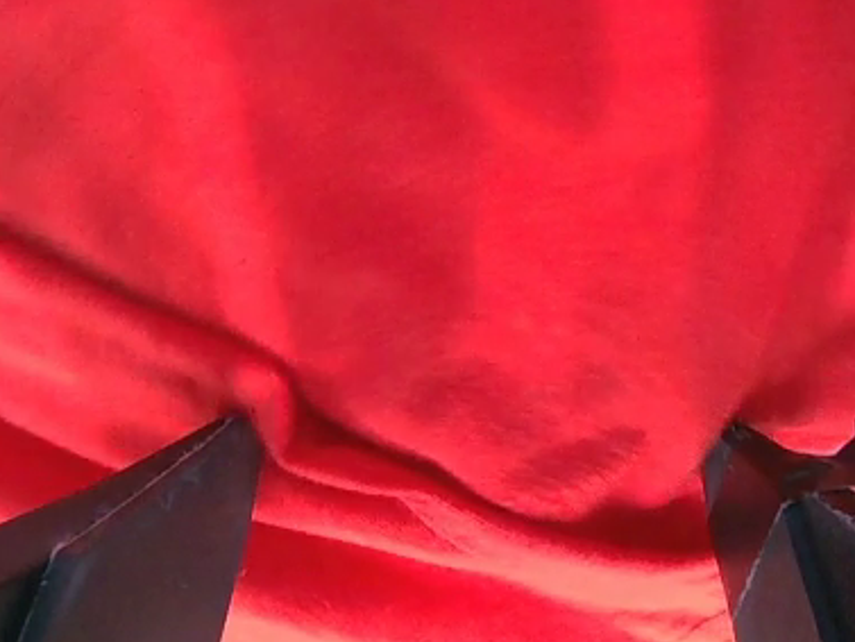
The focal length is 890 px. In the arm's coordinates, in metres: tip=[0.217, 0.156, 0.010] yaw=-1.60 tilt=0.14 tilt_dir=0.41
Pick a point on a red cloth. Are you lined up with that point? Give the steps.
Red cloth: at (500, 146)
Where the gripper would land: (474, 446)
Error right in the image: about 0.004 m
Error up in the image: about 0.057 m
Image right, in the arm's axes = (cos(yaw), sin(yaw)) = (cos(-1.60), sin(-1.60)) = (-0.029, -1.000)
Image up, in the arm's axes = (-sin(yaw), cos(yaw)) = (1.000, -0.029)
Move = error right * image right + error up * image up = 0.004 * (-0.029, -1.000) + 0.057 * (1.000, -0.029) = (0.057, -0.006) m
Goal = tip + move = (0.217, 0.156) + (0.057, -0.006) = (0.274, 0.150) m
Length of the move = sqrt(0.057^2 + (-0.006)^2) = 0.057 m
Lined up (within 0.02 m)? 0.057 >= 0.02, so no
